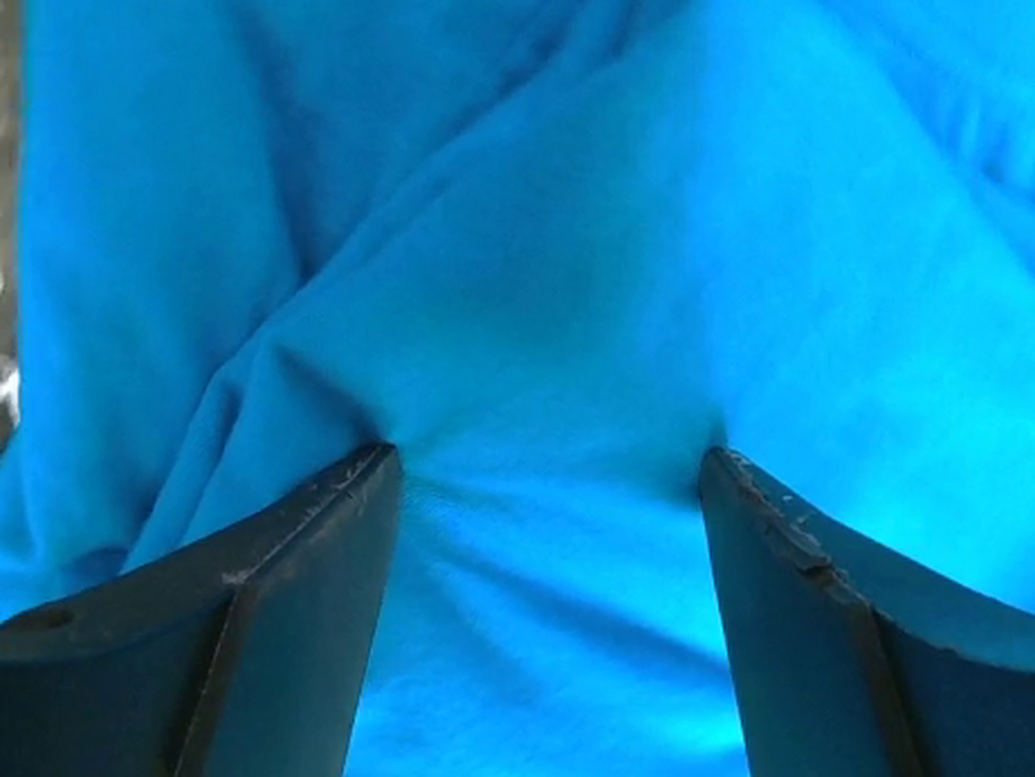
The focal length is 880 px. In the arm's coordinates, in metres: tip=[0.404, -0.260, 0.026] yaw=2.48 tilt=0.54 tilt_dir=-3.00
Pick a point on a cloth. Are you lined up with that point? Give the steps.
Cloth: at (555, 153)
Going straight down, the gripper lands at: (540, 472)
Gap right in the image ≈ 0.004 m
Gap up in the image ≈ 0.052 m
Image right, in the arm's axes = (cos(yaw), sin(yaw)) = (cos(2.48), sin(2.48)) = (-0.789, 0.614)
Image up, in the arm's axes = (-sin(yaw), cos(yaw)) = (-0.614, -0.789)
Move = gap right × image right + gap up × image up = 0.004 × (-0.789, 0.614) + 0.052 × (-0.614, -0.789) = (-0.035, -0.039) m
New position = tip + move = (0.404, -0.260) + (-0.035, -0.039) = (0.369, -0.299) m
Length of the move = √((-0.035)² + (-0.039)²) = 0.052 m
Lined up (within 0.02 m)? 0.052 ≥ 0.02, so no
